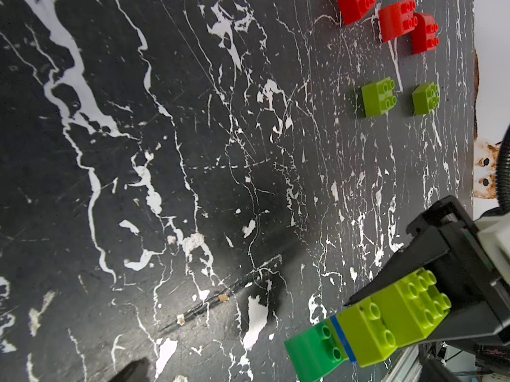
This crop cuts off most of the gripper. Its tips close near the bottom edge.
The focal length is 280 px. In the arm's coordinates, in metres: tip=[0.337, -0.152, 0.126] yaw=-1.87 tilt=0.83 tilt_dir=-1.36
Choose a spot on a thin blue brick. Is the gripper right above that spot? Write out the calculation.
Thin blue brick: pixel (348, 350)
Where the gripper would land: (162, 291)
Error right in the image: about 0.080 m
Error up in the image: about -0.034 m
Image right, in the arm's axes = (cos(yaw), sin(yaw)) = (cos(-1.87), sin(-1.87)) = (-0.295, -0.956)
Image up, in the arm's axes = (-sin(yaw), cos(yaw)) = (0.956, -0.295)
Move = error right * image right + error up * image up = 0.080 * (-0.295, -0.956) + (-0.034) * (0.956, -0.295) = (-0.056, -0.066) m
New position = tip + move = (0.337, -0.152) + (-0.056, -0.066) = (0.281, -0.218) m
Length of the move = sqrt((-0.056)^2 + (-0.066)^2) = 0.087 m
Lined up (within 0.02 m)? 0.087 >= 0.02, so no
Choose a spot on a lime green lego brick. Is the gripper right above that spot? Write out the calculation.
Lime green lego brick: pixel (415, 302)
Where the gripper would land: (162, 291)
Error right in the image: about 0.105 m
Error up in the image: about -0.003 m
Image right, in the arm's axes = (cos(yaw), sin(yaw)) = (cos(-1.87), sin(-1.87)) = (-0.295, -0.956)
Image up, in the arm's axes = (-sin(yaw), cos(yaw)) = (0.956, -0.295)
Move = error right * image right + error up * image up = 0.105 * (-0.295, -0.956) + (-0.003) * (0.956, -0.295) = (-0.034, -0.099) m
New position = tip + move = (0.337, -0.152) + (-0.034, -0.099) = (0.303, -0.251) m
Length of the move = sqrt((-0.034)^2 + (-0.099)^2) = 0.105 m
Lined up (within 0.02 m)? 0.105 >= 0.02, so no
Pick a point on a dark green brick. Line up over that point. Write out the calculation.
Dark green brick: pixel (315, 354)
Where the gripper would land: (162, 291)
Error right in the image: about 0.071 m
Error up in the image: about -0.040 m
Image right, in the arm's axes = (cos(yaw), sin(yaw)) = (cos(-1.87), sin(-1.87)) = (-0.295, -0.956)
Image up, in the arm's axes = (-sin(yaw), cos(yaw)) = (0.956, -0.295)
Move = error right * image right + error up * image up = 0.071 * (-0.295, -0.956) + (-0.040) * (0.956, -0.295) = (-0.059, -0.056) m
New position = tip + move = (0.337, -0.152) + (-0.059, -0.056) = (0.278, -0.208) m
Length of the move = sqrt((-0.059)^2 + (-0.056)^2) = 0.081 m
Lined up before moving (within 0.02 m)? 0.081 >= 0.02, so no
